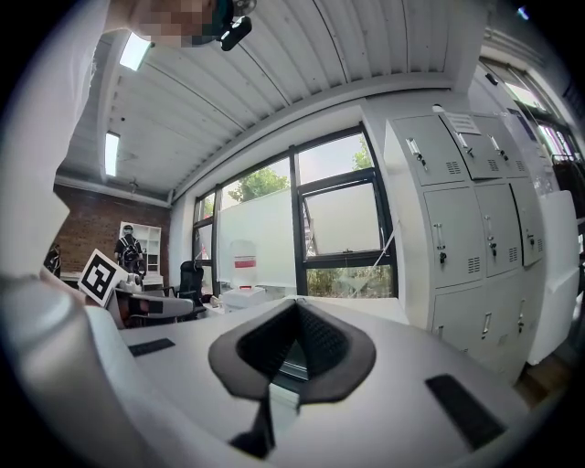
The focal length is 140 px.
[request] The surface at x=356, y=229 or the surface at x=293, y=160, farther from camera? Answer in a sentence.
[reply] I think the surface at x=293, y=160.
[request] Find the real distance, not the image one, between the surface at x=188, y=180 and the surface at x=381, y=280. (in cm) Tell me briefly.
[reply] About 386 cm, straight-line.
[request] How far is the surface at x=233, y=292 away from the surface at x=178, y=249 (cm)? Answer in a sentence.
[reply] My estimate is 256 cm.
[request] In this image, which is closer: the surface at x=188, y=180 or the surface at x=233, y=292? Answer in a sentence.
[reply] Pretty sure it's the surface at x=233, y=292.
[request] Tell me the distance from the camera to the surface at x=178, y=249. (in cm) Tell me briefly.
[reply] Around 258 cm.
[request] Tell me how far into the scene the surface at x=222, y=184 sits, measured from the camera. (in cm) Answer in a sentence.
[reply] It's 251 cm away.
